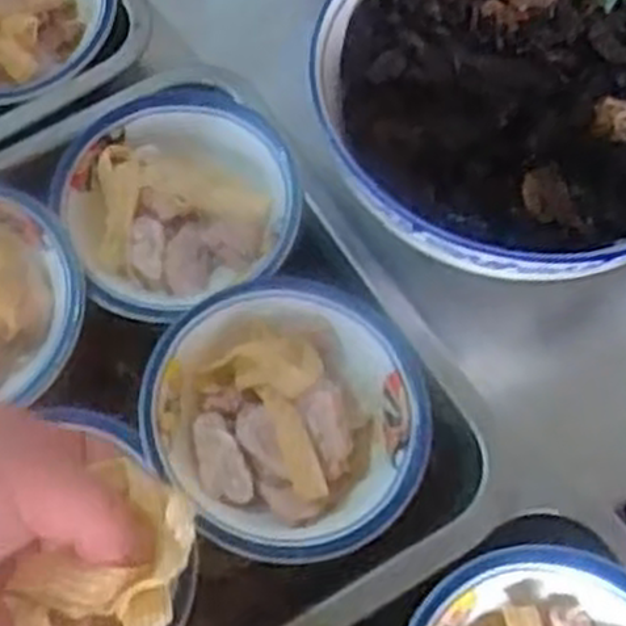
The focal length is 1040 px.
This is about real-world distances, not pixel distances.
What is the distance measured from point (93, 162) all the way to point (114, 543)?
24.1cm

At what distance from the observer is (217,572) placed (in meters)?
0.497

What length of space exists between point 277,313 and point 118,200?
11.1 cm

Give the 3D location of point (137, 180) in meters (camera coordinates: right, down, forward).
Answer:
(-0.094, -0.070, 0.545)

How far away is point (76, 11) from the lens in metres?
0.603

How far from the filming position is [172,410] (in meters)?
0.487

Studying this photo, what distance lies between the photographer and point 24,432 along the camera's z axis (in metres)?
0.376

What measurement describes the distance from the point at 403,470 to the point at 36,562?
0.179 metres

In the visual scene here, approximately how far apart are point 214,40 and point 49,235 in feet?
0.814

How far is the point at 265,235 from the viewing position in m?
0.534

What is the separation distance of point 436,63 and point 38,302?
9.26 inches

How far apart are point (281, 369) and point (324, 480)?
52 mm

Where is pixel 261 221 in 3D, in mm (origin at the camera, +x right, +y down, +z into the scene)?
(-27, -48, 538)

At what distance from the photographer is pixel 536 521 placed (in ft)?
1.570

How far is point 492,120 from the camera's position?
1.704 feet

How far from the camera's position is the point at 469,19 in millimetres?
536

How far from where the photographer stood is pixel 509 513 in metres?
0.479

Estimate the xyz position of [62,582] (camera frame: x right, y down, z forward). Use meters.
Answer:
(-0.086, 0.091, 0.364)
